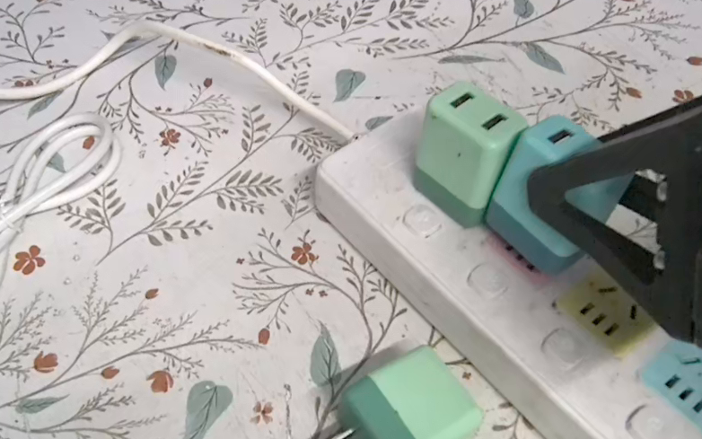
How far away from the viewer does the surface at 521,162 sit (mm)? Use a full sentence. The depth at the surface at 521,162 is 258 mm.
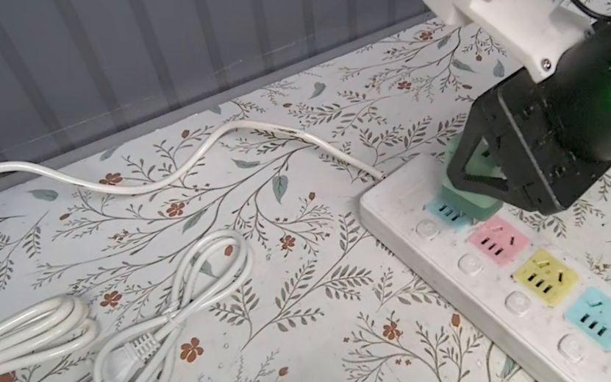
How far away from the viewer does the surface at 110,37 sit (mm)? Use a full sentence. The depth at the surface at 110,37 is 509 mm.
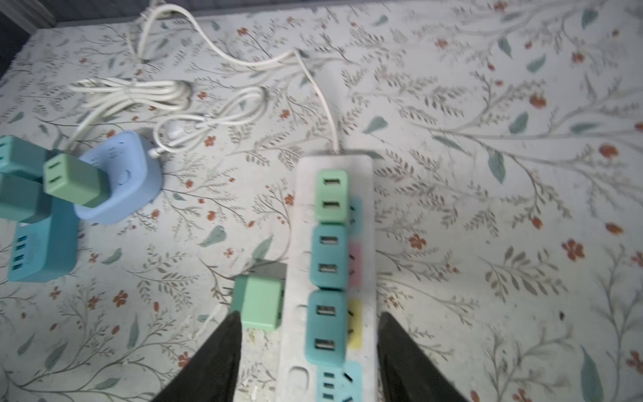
How far away from the viewer does the surface at 150,147 sit (mm)? Use a full sentence. The depth at the surface at 150,147 is 300 mm.
